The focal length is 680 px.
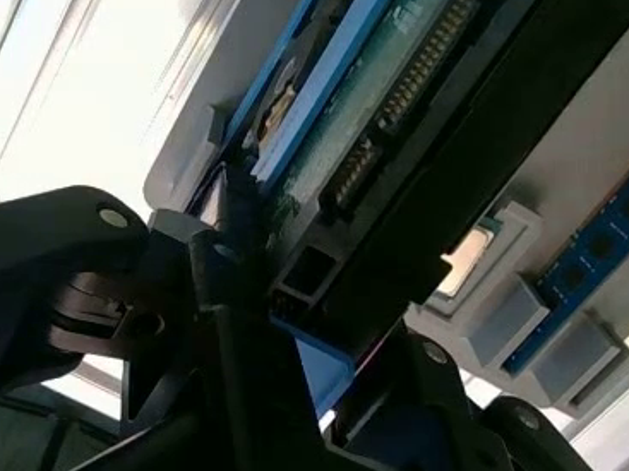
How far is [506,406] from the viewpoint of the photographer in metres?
0.127

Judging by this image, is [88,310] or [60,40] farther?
[60,40]

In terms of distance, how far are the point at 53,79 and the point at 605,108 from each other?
201 millimetres

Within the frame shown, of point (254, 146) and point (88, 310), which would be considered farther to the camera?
point (254, 146)

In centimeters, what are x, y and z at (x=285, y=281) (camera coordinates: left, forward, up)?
(0.5, 11.2, -0.8)

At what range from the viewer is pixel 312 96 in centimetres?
14.4

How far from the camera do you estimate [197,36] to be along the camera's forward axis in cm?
24.3

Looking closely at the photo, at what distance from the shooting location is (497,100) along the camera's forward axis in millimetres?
101

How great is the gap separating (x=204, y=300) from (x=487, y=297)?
200 millimetres

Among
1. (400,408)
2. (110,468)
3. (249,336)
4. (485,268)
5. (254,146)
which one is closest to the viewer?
(110,468)

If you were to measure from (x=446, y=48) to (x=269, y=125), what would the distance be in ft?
0.297

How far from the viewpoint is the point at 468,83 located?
0.100 meters

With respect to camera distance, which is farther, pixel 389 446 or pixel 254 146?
pixel 254 146

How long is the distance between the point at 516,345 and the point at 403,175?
0.188 metres

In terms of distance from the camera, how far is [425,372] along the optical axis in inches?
4.83

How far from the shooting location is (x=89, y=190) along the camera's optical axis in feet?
0.377

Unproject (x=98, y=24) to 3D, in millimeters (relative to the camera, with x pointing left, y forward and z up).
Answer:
(76, 238, 75)

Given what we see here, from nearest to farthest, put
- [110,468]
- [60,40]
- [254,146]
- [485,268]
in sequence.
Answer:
[110,468]
[254,146]
[60,40]
[485,268]

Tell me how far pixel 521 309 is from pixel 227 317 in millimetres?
201

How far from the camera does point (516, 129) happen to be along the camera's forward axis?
0.337ft

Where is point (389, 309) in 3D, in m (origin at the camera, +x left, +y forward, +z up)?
(-0.012, 0.114, -0.012)

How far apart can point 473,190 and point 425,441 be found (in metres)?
0.039

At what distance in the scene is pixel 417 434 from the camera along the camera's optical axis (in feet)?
0.359
